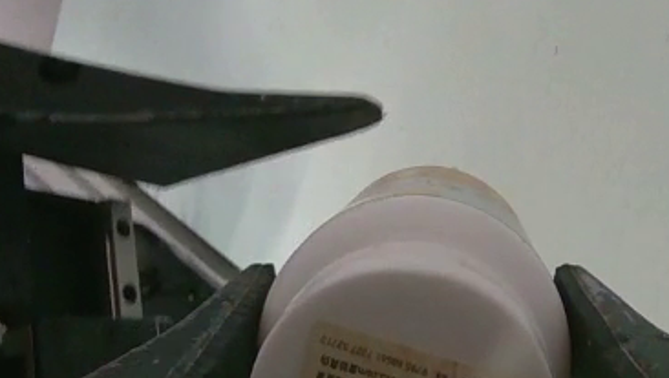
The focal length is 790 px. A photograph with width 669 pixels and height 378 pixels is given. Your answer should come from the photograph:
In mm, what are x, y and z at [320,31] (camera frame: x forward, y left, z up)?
(494, 7, 98)

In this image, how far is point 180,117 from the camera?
0.20 m

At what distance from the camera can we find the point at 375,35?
467 millimetres

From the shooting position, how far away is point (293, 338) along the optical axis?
10.0 cm

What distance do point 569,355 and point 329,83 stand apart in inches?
15.31

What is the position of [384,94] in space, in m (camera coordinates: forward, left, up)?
(0.464, -0.031, 0.056)

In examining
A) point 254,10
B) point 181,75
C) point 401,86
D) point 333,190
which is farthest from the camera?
point 181,75

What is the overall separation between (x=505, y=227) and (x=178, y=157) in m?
0.12

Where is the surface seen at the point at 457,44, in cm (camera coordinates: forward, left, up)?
(42.9, -6.9, 8.0)

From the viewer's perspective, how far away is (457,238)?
109mm

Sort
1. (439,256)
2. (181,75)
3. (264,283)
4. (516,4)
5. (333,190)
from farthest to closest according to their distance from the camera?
(181,75)
(333,190)
(516,4)
(264,283)
(439,256)

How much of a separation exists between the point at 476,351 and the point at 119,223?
0.17 metres

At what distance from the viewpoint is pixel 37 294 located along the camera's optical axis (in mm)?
215

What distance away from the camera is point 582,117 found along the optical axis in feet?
1.25

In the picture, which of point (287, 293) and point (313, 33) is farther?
point (313, 33)

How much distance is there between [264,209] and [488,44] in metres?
0.20

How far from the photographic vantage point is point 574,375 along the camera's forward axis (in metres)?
0.12

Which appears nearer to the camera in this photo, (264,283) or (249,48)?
(264,283)

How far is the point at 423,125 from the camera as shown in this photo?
44.7cm

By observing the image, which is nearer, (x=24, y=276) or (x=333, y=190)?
(x=24, y=276)

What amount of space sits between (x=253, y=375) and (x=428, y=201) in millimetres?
35

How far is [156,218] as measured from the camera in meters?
0.60

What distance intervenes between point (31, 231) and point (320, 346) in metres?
0.14
